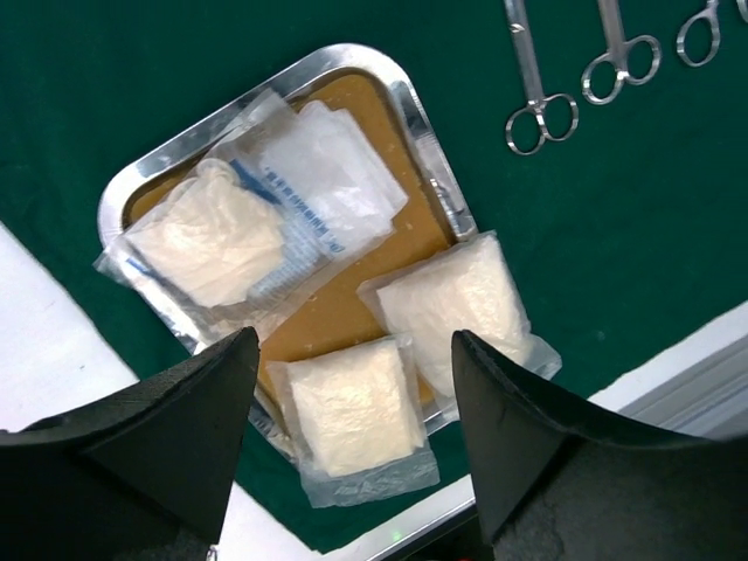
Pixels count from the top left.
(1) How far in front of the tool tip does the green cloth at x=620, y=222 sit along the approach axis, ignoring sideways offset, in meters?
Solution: 0.160 m.
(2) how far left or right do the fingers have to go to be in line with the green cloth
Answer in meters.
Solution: Right 0.178 m.
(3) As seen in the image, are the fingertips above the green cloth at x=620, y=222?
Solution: No.
